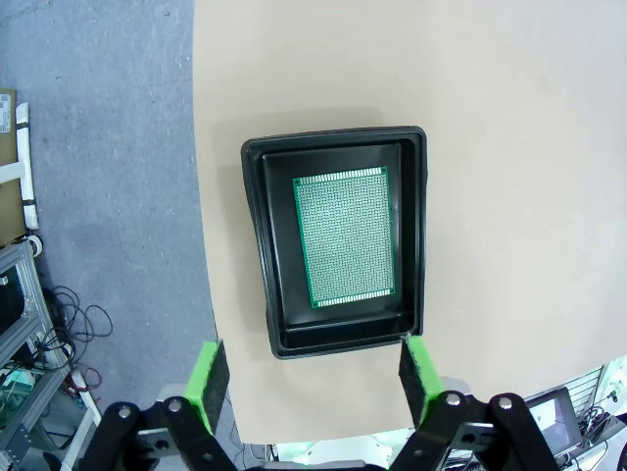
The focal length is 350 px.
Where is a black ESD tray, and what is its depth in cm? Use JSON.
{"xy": [301, 331], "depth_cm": 31.9}
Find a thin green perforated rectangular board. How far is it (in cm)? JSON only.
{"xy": [343, 206], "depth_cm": 29.1}
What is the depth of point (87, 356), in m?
1.283
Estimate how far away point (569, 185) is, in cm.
31.3
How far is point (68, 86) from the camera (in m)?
0.945
